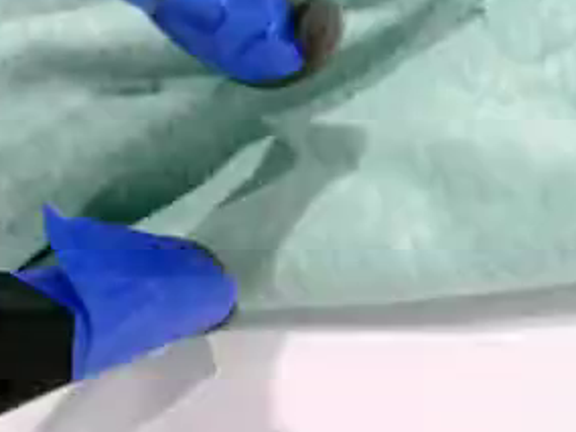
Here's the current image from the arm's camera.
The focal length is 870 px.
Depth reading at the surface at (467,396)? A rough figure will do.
That's 137 mm.

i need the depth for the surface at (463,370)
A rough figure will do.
139 mm or so.

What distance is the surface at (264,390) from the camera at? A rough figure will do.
The camera is 151 mm from the surface at (264,390).

